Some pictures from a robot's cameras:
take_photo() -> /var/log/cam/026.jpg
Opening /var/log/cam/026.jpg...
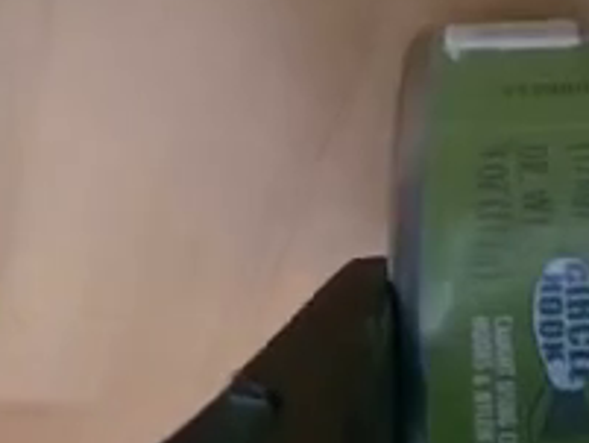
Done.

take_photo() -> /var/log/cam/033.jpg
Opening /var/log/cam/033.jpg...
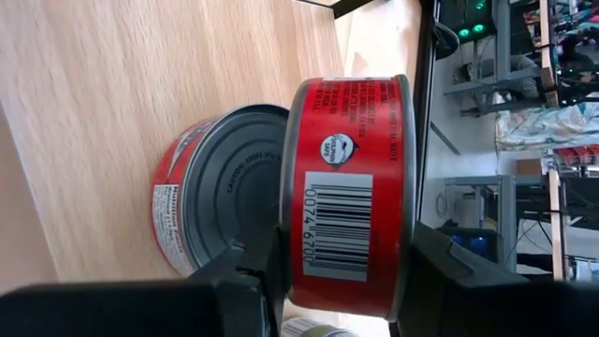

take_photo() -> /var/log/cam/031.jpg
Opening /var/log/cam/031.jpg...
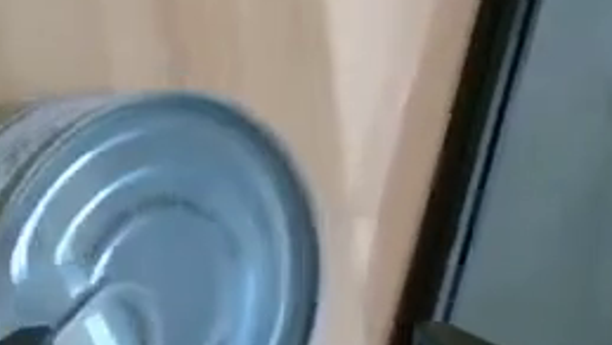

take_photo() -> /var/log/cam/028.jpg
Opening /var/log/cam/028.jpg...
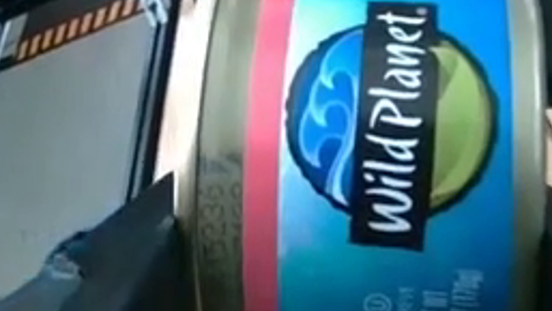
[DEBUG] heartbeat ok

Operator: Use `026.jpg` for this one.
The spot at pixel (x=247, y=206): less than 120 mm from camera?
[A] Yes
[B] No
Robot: [B] No
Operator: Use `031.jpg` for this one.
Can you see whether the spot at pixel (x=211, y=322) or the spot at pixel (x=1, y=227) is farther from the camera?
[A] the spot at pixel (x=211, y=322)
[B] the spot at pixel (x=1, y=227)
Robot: [A] the spot at pixel (x=211, y=322)
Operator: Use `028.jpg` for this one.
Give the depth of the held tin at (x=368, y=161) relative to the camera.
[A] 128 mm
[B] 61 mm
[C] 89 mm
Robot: [C] 89 mm
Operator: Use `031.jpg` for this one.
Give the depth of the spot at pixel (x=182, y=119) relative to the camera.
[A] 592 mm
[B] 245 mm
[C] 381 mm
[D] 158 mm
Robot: [D] 158 mm
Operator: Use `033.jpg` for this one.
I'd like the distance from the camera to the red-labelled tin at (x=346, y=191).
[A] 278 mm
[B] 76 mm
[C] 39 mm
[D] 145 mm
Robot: [B] 76 mm
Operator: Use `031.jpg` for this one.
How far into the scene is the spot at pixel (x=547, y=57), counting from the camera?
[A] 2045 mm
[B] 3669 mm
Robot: [A] 2045 mm
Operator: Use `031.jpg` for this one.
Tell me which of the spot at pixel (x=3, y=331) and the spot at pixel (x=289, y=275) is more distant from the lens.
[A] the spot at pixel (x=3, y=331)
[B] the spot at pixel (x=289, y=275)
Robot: [B] the spot at pixel (x=289, y=275)
